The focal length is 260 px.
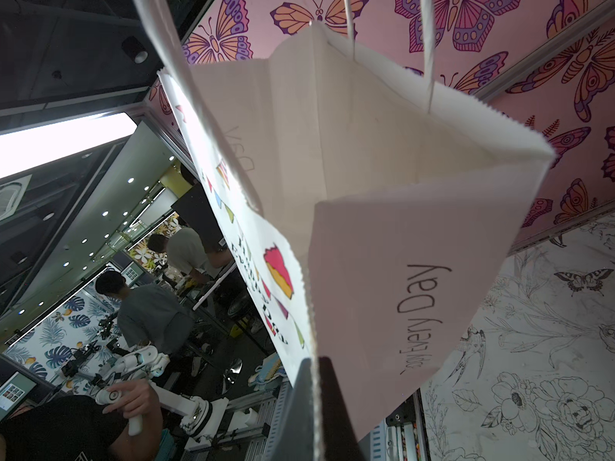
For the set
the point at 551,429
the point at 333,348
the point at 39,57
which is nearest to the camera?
the point at 333,348

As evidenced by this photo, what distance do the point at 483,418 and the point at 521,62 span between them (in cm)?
68.9

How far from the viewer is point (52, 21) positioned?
1.953m

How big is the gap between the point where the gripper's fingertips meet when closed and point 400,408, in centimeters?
66.2

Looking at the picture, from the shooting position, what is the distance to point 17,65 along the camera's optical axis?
211.0cm

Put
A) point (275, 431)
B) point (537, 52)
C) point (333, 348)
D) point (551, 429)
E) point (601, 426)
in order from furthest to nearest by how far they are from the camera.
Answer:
point (275, 431)
point (537, 52)
point (551, 429)
point (601, 426)
point (333, 348)

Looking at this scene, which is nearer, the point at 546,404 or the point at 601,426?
the point at 601,426

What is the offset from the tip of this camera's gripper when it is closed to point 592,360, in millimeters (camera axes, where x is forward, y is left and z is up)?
(352, -503, -165)

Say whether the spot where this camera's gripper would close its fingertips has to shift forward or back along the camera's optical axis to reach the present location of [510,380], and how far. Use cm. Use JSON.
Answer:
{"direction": "forward", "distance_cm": 41.5}

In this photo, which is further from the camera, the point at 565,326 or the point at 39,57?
the point at 39,57

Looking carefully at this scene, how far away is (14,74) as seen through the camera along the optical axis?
2.157 metres

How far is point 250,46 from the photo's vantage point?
2.118 ft

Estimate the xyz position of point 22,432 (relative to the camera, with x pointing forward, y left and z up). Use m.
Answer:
(0.715, 0.751, -0.498)

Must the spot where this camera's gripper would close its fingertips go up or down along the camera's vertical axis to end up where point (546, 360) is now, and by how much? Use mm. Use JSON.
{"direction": "down", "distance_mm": 185}

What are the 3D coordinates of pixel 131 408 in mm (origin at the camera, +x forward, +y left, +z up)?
(800, 525, -496)

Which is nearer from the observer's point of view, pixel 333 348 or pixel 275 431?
pixel 333 348

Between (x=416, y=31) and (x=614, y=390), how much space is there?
28.29 inches

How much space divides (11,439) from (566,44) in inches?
61.19

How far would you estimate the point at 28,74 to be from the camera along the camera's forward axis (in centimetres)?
222.0

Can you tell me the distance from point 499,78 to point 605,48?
0.651 feet

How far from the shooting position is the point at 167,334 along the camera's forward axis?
2488 millimetres

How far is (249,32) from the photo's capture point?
63.0 centimetres

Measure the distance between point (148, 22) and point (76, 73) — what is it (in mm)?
3442

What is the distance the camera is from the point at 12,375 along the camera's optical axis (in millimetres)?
2154

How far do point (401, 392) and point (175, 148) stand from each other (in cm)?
85.6

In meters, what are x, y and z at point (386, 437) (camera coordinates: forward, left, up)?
(0.595, -0.181, -0.442)

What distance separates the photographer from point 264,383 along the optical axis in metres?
0.969
